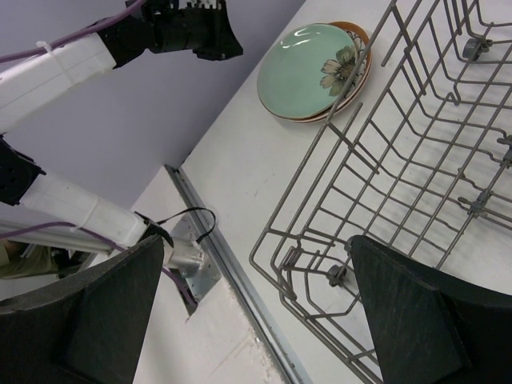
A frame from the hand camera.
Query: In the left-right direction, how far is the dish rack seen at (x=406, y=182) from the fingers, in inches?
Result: 8.5 inches right
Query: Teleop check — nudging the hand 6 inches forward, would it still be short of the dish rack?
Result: yes
